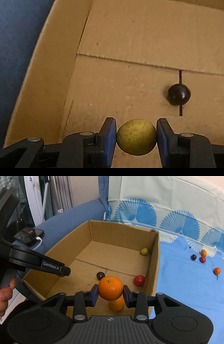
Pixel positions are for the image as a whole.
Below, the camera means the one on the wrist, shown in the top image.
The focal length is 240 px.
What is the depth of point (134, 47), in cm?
31.4
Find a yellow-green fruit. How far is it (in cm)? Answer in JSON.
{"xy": [136, 137], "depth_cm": 13.0}
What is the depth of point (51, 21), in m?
0.199
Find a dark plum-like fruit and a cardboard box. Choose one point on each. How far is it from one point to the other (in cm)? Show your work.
Dark plum-like fruit: pixel (179, 94), depth ≈ 26.7 cm
Cardboard box: pixel (41, 56), depth ≈ 18.4 cm
Difference across the image ≈ 13.1 cm
Depth difference = 26.7 - 18.4 = 8.3 cm
Straight-line distance = √(difference across the image² + depth difference²) = √(13.1² + 8.3²) = 15.5 cm
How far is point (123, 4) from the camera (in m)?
0.354
